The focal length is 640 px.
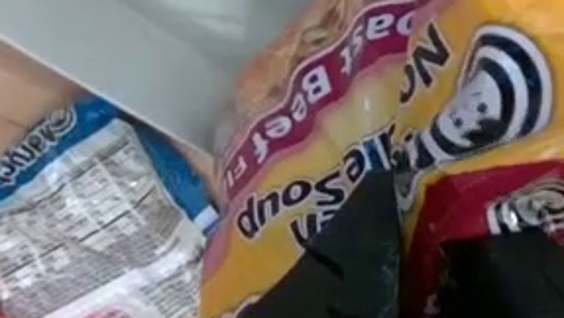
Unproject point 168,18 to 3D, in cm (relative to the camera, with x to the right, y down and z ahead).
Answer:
(-4.2, -5.2, 23.9)

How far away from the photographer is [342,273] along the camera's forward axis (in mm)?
71

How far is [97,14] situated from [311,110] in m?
0.147

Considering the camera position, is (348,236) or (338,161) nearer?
(348,236)

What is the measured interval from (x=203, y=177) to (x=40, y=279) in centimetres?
7.3

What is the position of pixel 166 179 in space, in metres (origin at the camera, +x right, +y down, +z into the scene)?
(-0.044, 0.007, 0.259)

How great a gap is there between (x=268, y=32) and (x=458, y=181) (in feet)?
0.572

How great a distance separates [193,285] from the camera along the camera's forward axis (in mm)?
267

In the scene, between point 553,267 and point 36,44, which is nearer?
point 553,267

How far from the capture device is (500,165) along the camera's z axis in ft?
0.240

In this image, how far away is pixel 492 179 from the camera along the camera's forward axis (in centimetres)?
7.3

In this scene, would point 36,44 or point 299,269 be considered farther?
point 36,44

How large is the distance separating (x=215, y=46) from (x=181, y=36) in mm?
13

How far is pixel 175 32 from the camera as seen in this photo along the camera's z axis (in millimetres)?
241

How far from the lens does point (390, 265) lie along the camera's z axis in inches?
2.81

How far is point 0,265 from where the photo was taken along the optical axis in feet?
0.873

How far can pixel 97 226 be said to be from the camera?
0.255 metres
